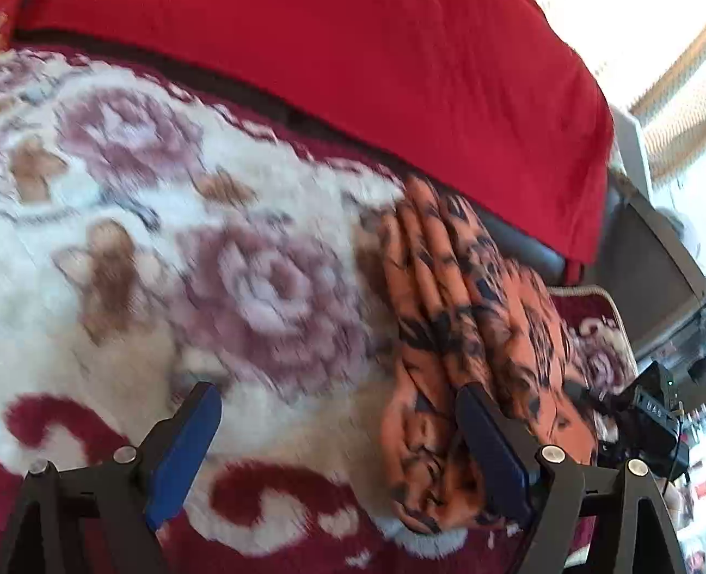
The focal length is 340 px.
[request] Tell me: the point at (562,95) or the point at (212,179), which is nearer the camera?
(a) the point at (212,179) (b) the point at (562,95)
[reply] a
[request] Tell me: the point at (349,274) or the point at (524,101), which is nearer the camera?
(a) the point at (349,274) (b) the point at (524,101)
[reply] a
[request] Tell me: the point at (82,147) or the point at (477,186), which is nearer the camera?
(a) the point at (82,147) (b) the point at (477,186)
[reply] a
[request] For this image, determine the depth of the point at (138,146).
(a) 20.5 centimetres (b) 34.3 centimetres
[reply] a
